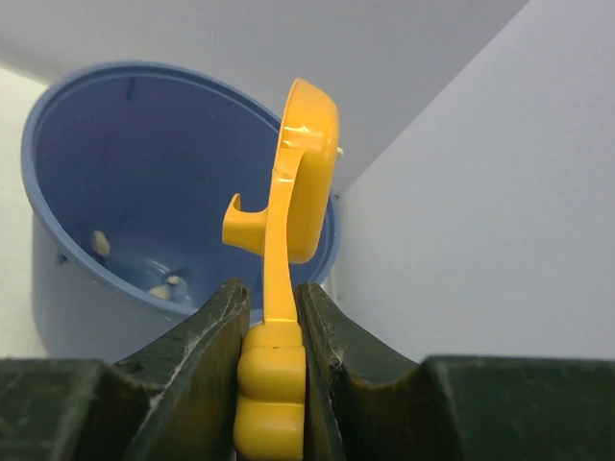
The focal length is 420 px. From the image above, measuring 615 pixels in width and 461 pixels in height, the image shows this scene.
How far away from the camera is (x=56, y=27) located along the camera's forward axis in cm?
58.3

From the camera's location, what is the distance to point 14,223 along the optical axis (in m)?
0.475

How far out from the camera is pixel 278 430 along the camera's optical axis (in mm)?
88

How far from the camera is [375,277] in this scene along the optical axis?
664 mm

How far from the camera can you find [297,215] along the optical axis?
195mm

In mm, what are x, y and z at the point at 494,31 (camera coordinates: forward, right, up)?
(597, 260, 279)

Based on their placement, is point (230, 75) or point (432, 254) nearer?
point (432, 254)

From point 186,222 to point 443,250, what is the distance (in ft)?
1.081

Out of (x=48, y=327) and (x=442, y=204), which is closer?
(x=48, y=327)

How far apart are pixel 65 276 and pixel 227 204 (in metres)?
0.218

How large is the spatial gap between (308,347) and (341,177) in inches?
29.30

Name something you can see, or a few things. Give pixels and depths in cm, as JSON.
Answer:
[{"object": "orange scoop", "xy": [305, 173], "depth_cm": 19.3}]

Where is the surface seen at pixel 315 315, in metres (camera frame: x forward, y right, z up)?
(0.102, 0.002, -0.021)

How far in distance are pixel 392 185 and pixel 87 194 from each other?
1.524 ft

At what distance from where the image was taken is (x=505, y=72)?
1.824 ft

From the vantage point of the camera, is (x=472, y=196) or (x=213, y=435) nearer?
(x=213, y=435)

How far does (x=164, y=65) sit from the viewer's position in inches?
14.20

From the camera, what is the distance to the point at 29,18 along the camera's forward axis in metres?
0.571
